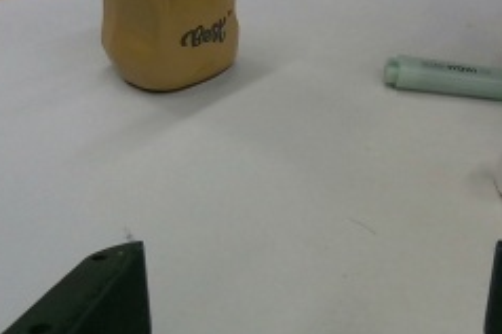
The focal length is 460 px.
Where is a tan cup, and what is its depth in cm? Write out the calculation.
Position in the image: (167, 34)
Edges: (102, 36), (237, 36)
Apparent size = 237 − 102 = 135 px
True size ≈ 8.0 cm
Distance from the camera = focal length × true size ÷ apparent size = 460 × 8.0 ÷ 135 = 27.3 cm
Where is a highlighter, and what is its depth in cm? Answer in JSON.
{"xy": [456, 79], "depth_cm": 29.0}
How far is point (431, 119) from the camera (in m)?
0.280
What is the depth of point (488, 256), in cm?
20.4
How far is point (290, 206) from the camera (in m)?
0.218
